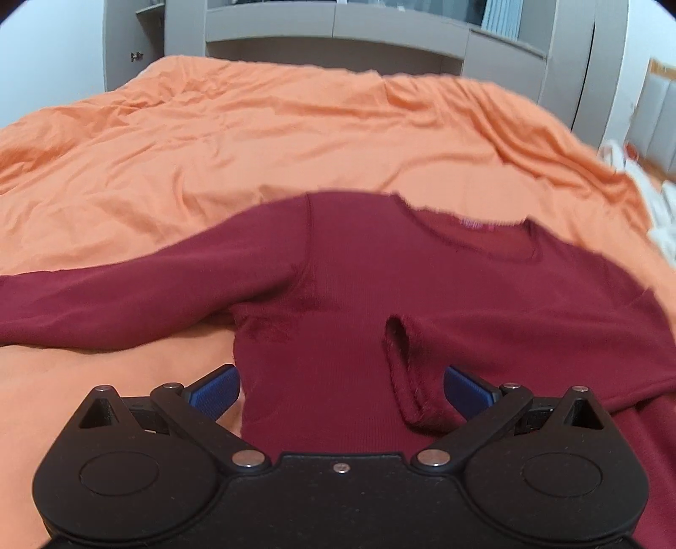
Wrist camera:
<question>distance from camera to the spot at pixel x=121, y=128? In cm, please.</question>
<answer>approx. 55.4 centimetres</answer>
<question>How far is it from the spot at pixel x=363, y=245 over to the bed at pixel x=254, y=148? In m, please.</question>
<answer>approx. 0.332 metres</answer>
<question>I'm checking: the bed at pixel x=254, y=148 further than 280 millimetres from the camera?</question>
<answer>yep</answer>
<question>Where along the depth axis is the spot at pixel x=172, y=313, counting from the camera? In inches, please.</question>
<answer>approx. 7.5 inches</answer>
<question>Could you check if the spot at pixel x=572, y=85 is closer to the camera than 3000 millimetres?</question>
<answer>yep</answer>
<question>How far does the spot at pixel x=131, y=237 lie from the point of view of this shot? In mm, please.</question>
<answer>approx. 285 millimetres</answer>
